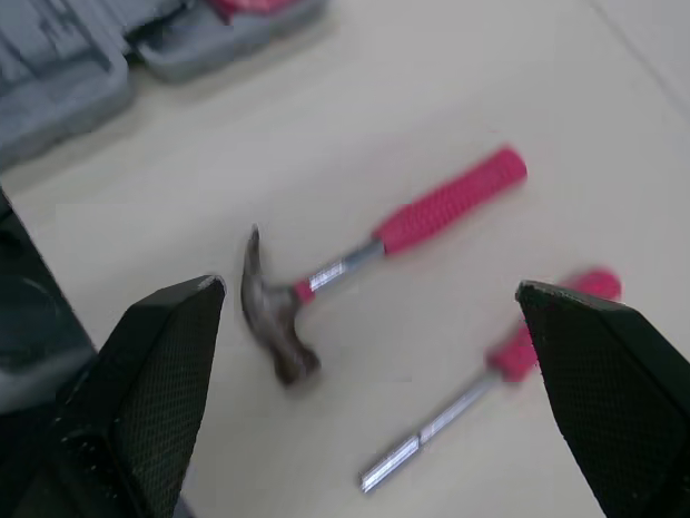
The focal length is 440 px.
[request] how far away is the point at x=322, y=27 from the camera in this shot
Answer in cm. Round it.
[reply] Maybe 25 centimetres.
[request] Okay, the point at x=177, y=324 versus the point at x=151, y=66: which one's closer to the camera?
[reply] The point at x=177, y=324 is closer.
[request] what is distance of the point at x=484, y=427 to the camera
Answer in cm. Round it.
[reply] About 21 centimetres.
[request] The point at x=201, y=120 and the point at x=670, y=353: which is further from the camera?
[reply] I'd go with the point at x=201, y=120.
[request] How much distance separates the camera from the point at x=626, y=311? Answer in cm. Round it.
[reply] 7 centimetres, roughly.
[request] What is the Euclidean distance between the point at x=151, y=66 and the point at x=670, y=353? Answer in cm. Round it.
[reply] The distance is about 24 centimetres.
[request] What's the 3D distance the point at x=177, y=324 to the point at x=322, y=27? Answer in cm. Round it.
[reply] It comes to 23 centimetres.
